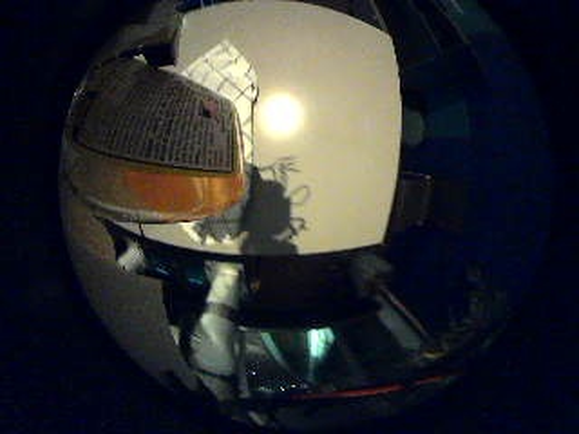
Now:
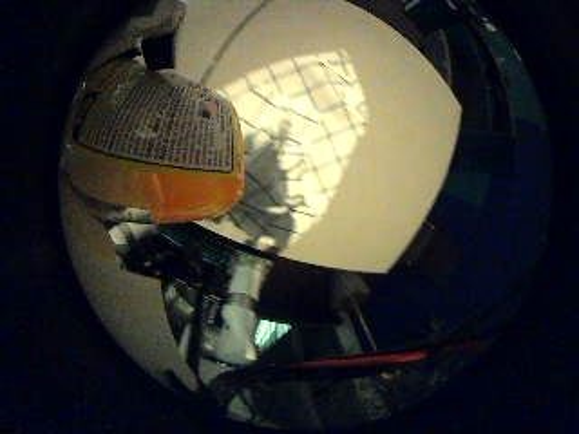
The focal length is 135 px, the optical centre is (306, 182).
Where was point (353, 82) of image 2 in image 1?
[237, 59]
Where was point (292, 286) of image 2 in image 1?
[313, 289]
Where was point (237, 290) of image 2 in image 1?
[215, 299]
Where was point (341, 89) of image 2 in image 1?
[226, 71]
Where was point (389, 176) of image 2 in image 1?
[316, 125]
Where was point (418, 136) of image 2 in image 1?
[337, 74]
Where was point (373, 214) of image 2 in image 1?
[317, 174]
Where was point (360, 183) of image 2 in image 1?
[281, 144]
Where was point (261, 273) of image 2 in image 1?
[238, 280]
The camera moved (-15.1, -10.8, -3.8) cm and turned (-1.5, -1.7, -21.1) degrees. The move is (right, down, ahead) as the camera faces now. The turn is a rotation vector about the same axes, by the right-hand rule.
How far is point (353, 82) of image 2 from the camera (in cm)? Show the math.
In image 1: (237, 59)
Lens distortion: too large to triangulate
Estimated depth ≈ 26.0 cm
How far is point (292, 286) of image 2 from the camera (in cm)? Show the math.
In image 1: (313, 289)
Lens distortion: too large to triangulate
Estimated depth ≈ 135.2 cm
